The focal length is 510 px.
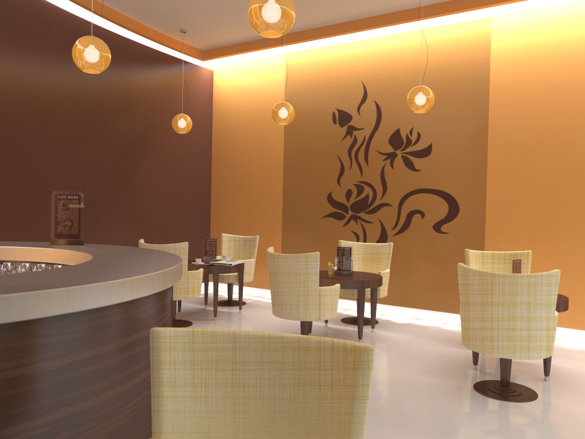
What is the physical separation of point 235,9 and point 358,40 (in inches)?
73.1

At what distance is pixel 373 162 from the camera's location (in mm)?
7219

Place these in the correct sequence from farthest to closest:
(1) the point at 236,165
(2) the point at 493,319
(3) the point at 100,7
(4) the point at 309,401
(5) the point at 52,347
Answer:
(1) the point at 236,165 > (3) the point at 100,7 > (2) the point at 493,319 > (5) the point at 52,347 > (4) the point at 309,401

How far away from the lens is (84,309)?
198cm

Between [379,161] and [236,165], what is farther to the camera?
[236,165]

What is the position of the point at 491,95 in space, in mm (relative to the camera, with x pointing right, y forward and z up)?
(2488, 6350, 1557)

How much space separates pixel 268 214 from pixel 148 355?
5.81 m

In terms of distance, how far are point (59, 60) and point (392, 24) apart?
422 centimetres

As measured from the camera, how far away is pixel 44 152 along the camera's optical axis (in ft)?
19.6

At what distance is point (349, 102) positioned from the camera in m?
7.42

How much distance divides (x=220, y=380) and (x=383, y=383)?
2737mm

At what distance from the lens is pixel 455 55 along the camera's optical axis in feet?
21.6

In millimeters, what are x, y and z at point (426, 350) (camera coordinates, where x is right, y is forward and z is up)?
(1375, 5200, -1340)

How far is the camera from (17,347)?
1.82 m

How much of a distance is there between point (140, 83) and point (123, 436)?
20.2ft

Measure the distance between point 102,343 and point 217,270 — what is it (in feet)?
13.8

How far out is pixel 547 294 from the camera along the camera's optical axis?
366 centimetres

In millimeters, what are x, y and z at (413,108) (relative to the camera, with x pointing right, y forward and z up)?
(1308, 5459, 1191)

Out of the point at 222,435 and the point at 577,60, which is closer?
the point at 222,435

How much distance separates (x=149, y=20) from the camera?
23.2ft

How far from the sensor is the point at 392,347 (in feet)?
17.3

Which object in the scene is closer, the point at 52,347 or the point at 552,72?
the point at 52,347

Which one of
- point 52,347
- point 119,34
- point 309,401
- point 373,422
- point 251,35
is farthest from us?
point 251,35
